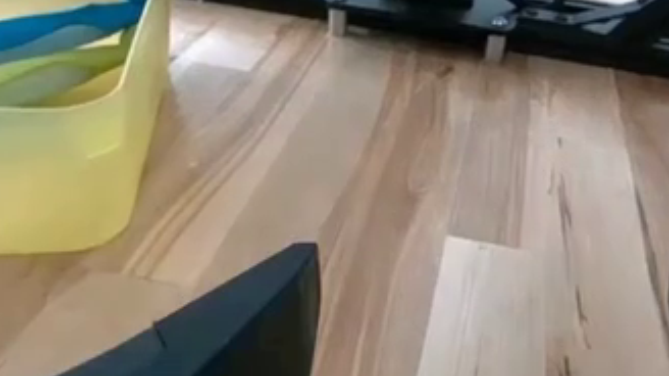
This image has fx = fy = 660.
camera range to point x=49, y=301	0.255m.
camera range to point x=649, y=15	0.400m.
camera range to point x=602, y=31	0.417m.
